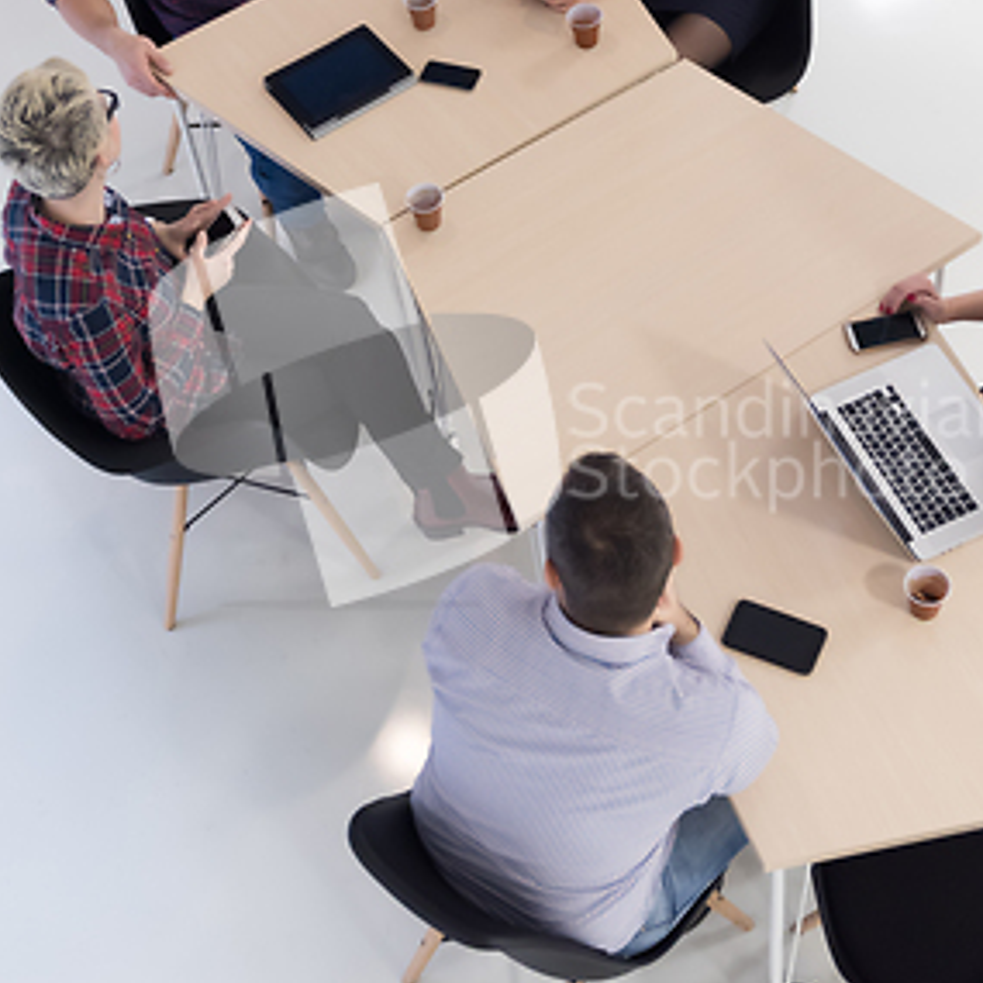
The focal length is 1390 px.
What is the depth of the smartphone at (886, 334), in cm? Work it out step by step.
Edge pixels: (845, 338), (925, 323)
Physical size across the line of sight ≈ 15.7 cm
Size in pixels = sqrt((925 - 845)^2 + (338 - 323)^2) = 81 px
Distance from the camera = focal length * physical size / size in pixels = 1390 * 15.7 / 81 = 269.4 cm
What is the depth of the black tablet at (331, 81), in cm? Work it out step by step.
Edge pixels: (283, 110), (392, 50)
Physical size across the line of sight ≈ 27.8 cm
Size in pixels = sqrt((392 - 283)^2 + (110 - 50)^2) = 124 px
Distance from the camera = focal length * physical size / size in pixels = 1390 * 27.8 / 124 = 311.6 cm
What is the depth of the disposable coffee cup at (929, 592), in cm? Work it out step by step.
Edge pixels: (926, 565), (926, 620)
Physical size across the line of sight ≈ 9.3 cm
Size in pixels = 620 - 565 = 55 px
Distance from the camera = focal length * physical size / size in pixels = 1390 * 9.3 / 55 = 235.0 cm
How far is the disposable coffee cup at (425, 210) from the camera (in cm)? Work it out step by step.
Edge pixels: (425, 183), (425, 232)
Physical size across the line of sight ≈ 9.9 cm
Size in pixels = 232 - 183 = 49 px
Distance from the camera = focal length * physical size / size in pixels = 1390 * 9.9 / 49 = 280.8 cm
